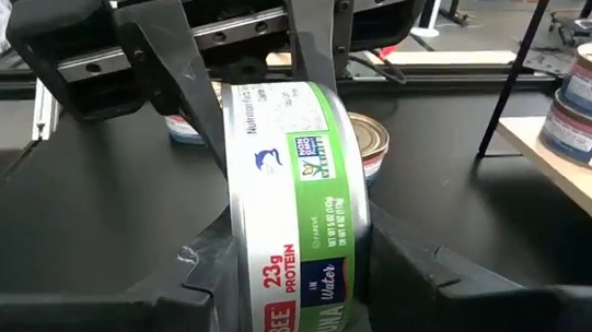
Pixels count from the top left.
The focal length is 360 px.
Question: How far does point (256, 297) lie from the point of view of this shot? Reply in plain English.
Answer: The z-distance from the camera to point (256, 297) is 8 centimetres.

Question: Who is nearer to the camera, point (197, 147) or point (442, 222)? Reply in plain English.
Answer: Between point (442, 222) and point (197, 147), the nearer to the camera turns out to be point (442, 222).

Question: how much further is point (164, 235) than point (263, 149) from the cam
Reply in plain English.
Answer: From the camera, point (164, 235) is more distant than point (263, 149) by 21 centimetres.

Question: Does point (207, 93) lie farther from the camera than point (285, 3)?
Answer: No.

Question: How far is point (285, 3) from point (442, 222)? Reply in plain English.
Answer: Point (285, 3) and point (442, 222) are 24 centimetres apart.

